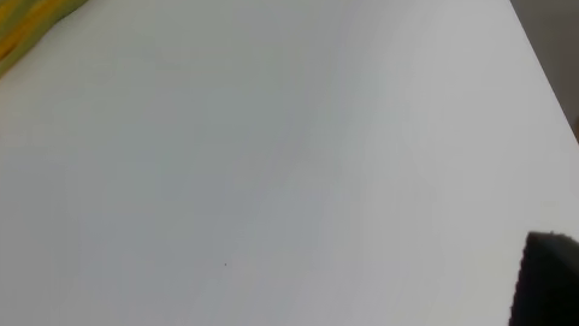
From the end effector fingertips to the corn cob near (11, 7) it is 40.3 centimeters.
